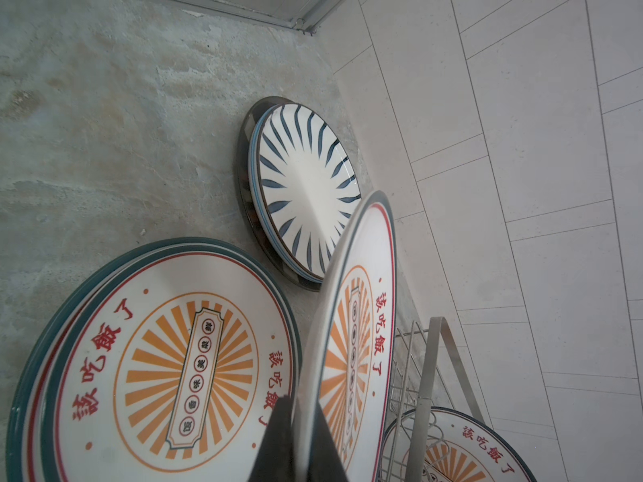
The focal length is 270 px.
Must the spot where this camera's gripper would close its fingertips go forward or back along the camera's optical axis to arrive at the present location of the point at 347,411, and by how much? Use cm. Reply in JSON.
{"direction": "forward", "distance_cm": 7.4}

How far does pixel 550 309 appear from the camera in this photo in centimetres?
57.1

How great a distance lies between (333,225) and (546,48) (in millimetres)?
418

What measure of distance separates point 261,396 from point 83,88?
258 mm

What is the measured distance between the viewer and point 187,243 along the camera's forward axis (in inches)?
7.28

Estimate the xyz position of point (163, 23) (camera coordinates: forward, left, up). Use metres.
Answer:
(0.237, 0.144, 0.185)

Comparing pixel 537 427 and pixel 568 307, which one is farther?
pixel 537 427

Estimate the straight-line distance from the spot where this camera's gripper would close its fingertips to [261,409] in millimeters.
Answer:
159

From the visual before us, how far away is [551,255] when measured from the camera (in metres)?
0.541

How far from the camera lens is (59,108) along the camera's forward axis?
0.159 metres

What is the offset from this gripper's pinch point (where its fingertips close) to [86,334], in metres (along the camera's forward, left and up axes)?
(0.038, 0.117, 0.007)

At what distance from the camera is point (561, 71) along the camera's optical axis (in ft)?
1.501

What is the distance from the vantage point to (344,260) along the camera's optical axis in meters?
0.100

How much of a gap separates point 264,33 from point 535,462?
1021 mm

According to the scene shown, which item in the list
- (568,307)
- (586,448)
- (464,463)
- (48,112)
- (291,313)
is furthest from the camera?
(586,448)

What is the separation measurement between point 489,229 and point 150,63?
1.968 feet

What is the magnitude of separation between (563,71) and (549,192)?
17.1cm

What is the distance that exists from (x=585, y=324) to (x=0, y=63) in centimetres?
82.6

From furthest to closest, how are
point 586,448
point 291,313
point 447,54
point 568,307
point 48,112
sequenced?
point 586,448
point 568,307
point 447,54
point 291,313
point 48,112

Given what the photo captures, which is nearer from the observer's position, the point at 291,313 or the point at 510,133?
the point at 291,313

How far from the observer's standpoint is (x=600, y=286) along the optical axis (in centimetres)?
52.3

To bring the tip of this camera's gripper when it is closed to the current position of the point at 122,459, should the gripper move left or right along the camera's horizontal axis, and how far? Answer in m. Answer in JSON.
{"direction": "left", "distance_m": 0.103}

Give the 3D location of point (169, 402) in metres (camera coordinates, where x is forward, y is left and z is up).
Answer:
(0.164, 0.102, -0.100)

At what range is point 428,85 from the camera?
0.531m

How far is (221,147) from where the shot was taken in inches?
10.30

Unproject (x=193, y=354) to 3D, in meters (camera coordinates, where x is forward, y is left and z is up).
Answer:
(0.184, 0.094, -0.078)

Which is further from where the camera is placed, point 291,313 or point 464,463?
point 464,463
